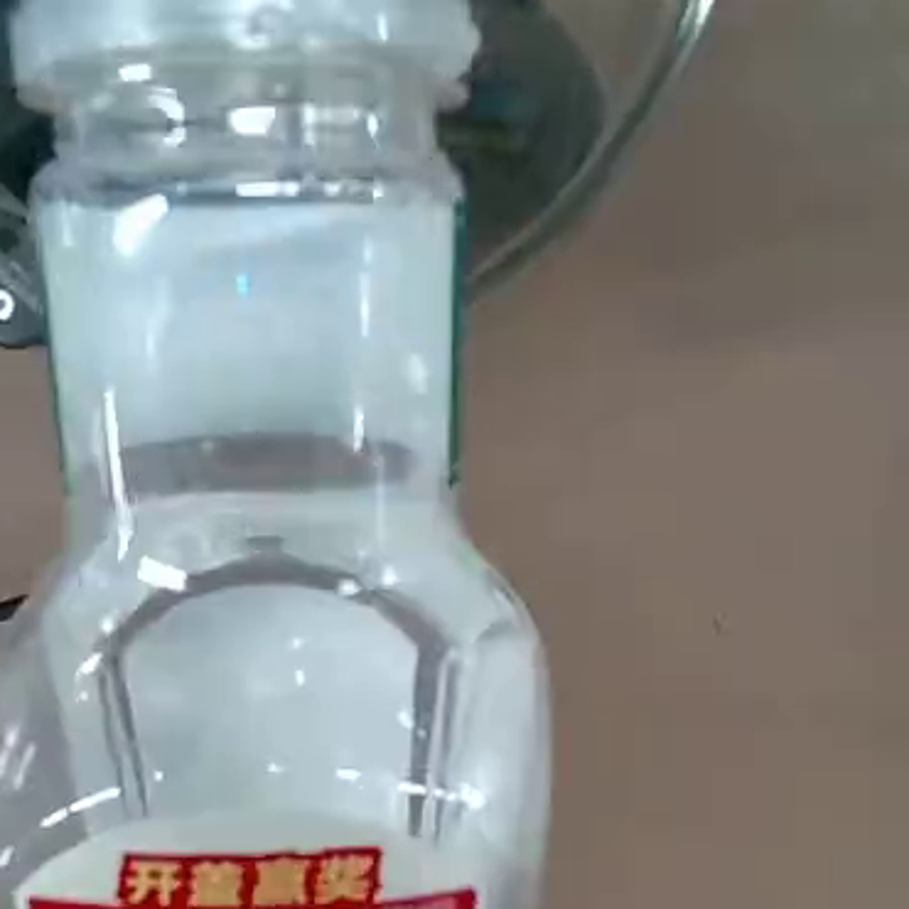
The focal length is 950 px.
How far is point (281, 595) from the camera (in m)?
0.108
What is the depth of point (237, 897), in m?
0.102
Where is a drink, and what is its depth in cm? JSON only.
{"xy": [256, 713], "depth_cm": 10.5}
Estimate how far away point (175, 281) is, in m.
0.108
